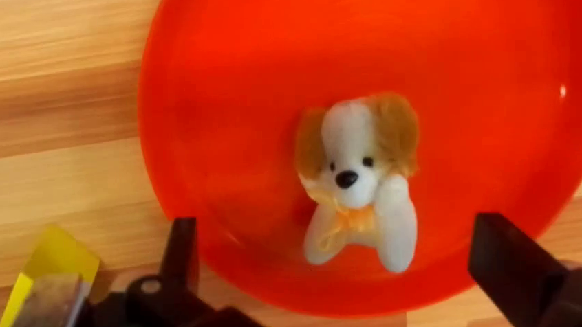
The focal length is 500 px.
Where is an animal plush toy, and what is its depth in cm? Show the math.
Pixel: (358, 194)
Opposite edges: (354, 244), (357, 98)
Size in the image = sqrt((357 - 354)**2 + (244 - 98)**2) = 146 px
Physical size ~ 6.0 cm
Distance from the camera = focal length * physical size / size in the image = 500 * 6.0 / 146 = 20.5 cm
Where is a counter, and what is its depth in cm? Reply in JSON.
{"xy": [65, 185], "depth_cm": 22.3}
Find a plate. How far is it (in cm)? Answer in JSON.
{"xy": [237, 68], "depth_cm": 20.4}
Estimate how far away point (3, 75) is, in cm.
20.5
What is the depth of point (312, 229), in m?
0.214
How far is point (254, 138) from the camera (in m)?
0.215
